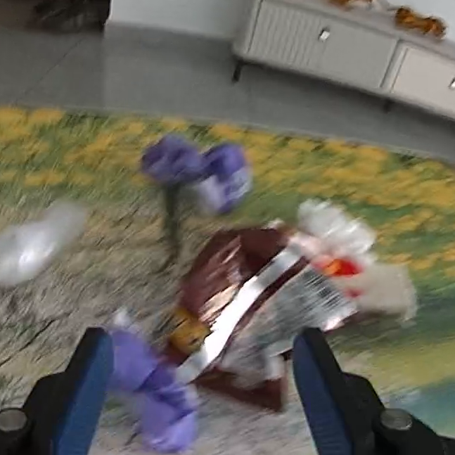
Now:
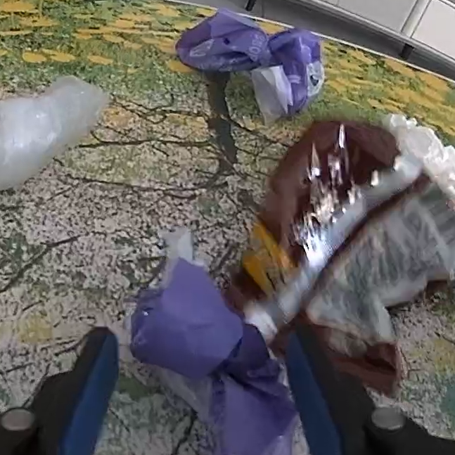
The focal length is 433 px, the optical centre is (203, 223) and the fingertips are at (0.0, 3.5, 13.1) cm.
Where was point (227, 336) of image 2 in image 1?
[146, 368]
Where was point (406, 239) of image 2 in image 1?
[290, 308]
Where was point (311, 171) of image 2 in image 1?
[215, 269]
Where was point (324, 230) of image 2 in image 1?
[226, 308]
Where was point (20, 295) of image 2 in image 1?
[35, 350]
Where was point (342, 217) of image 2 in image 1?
[239, 298]
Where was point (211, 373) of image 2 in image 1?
[141, 389]
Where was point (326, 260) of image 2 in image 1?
[231, 328]
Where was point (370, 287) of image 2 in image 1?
[265, 343]
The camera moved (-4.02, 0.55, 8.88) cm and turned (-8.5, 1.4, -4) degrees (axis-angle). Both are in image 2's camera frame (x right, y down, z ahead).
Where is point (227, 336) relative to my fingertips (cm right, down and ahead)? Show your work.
Same point in image 1: (146, 368)
Lens distortion: small
With the camera's turn undone = (146, 368) rotated by (8.5, -1.4, 4) degrees = (130, 295)
Parallax in x = 130 - 227 = -97 px
Pixels from centre = 130 - 203 = -73 px
Depth = (focal length * move right - pixels from centre * move ahead) / parallax = (433 * (-4.02) - (-73) * 8.88) / (-97) = (-1740.66 - (-648.24)) / (-97) = -1092.42 / (-97) = 11.3 cm
Right of the camera = (x - centre x) * depth / focal length = (227 - 203) * 11.3 / 433 = 0.6 cm
Down from the camera = (y - centre y) * depth / focal length = (336 - 223) * 11.3 / 433 = 2.9 cm
From the fingertips = (right, down, depth) - fingertips = (0.6, 2.9, 11.3) - (0.0, 3.5, 13.1) = (0.6, -0.6, -1.8) cm
Would closing now pinch that exact spot? yes
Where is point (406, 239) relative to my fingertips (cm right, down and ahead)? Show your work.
Same point in image 1: (290, 308)
Lens distortion: too large to triangulate
Estimated depth: about 16.1 cm
Right of the camera: about 8.2 cm
Down from the camera: about 0.6 cm
From the fingertips = (right, down, depth) - fingertips = (8.2, 0.6, 16.1) - (0.0, 3.5, 13.1) = (8.2, -2.9, 3.0) cm
Would closing now pinch that exact spot? no
